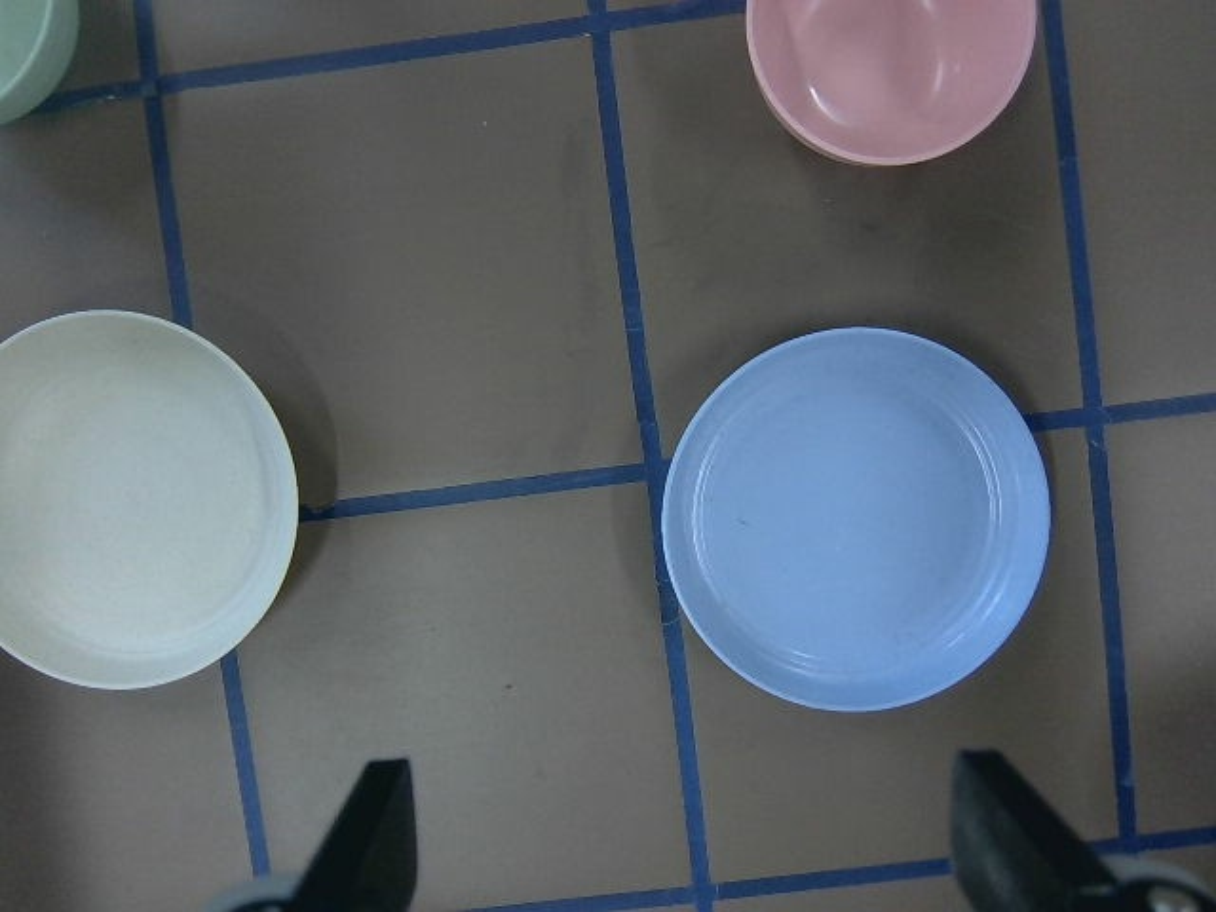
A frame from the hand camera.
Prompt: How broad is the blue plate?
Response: 20.2 cm.

